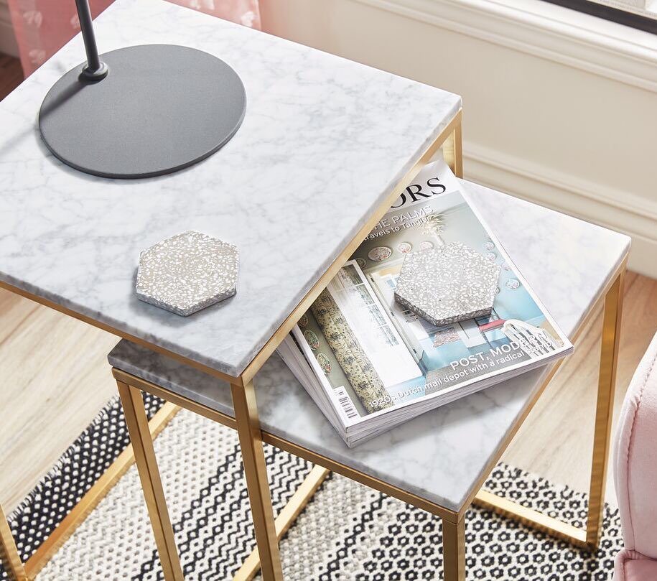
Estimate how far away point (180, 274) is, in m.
1.69
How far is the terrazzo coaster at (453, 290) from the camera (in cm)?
176.3
